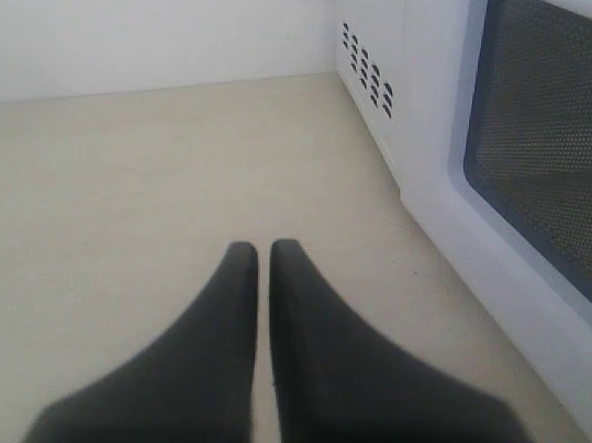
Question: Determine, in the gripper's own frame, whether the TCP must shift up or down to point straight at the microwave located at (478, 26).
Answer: up

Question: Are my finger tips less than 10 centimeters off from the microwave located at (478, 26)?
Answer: no

